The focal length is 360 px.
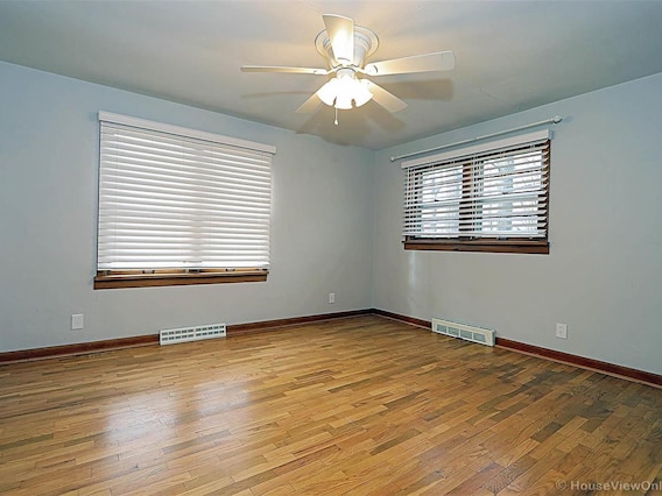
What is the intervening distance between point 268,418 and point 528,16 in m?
2.83

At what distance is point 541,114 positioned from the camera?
11.5 ft

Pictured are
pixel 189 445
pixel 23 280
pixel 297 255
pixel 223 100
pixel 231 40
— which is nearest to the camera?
pixel 189 445

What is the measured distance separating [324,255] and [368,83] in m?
2.73

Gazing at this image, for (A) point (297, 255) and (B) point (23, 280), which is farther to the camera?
(A) point (297, 255)

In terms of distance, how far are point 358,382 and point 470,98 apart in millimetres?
2701

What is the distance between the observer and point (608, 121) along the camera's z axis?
309cm

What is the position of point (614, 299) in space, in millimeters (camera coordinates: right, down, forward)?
(2340, 428, 3033)

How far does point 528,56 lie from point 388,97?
1054 millimetres

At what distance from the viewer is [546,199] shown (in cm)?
344

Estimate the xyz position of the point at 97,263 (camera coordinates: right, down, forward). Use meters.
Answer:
(-2.12, 0.14, 3.22)

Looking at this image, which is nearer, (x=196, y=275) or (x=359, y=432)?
(x=359, y=432)

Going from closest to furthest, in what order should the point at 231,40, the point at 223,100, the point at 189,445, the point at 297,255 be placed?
the point at 189,445, the point at 231,40, the point at 223,100, the point at 297,255

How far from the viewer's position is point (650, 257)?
2.85 metres

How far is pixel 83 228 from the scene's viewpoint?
315 cm

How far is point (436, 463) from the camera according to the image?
1753 mm

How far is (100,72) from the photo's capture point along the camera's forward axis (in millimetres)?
2967

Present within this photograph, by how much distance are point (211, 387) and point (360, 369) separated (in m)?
1.19

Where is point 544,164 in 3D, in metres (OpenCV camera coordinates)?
(2.02, -0.79, 3.46)

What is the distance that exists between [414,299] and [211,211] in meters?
2.73

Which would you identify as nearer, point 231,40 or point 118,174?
point 231,40

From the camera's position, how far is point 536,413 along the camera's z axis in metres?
2.28

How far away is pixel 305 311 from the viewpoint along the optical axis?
4.61 meters
